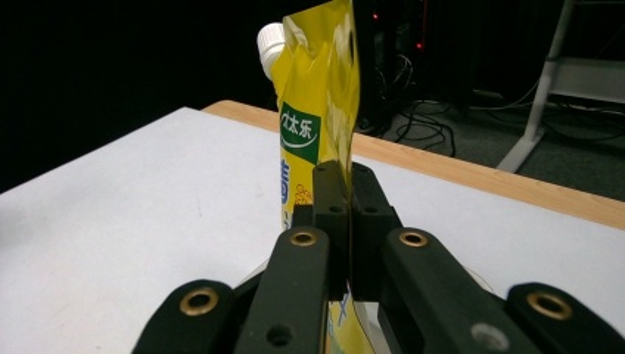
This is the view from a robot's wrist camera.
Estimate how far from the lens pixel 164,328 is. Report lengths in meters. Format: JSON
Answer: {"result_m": 0.052}
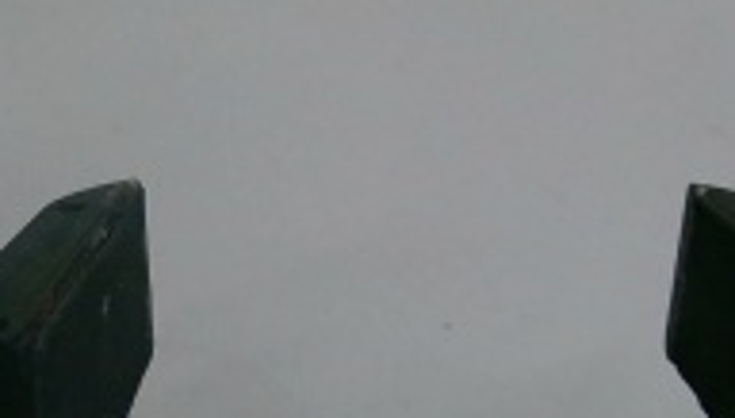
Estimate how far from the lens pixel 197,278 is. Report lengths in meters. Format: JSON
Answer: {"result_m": 0.201}
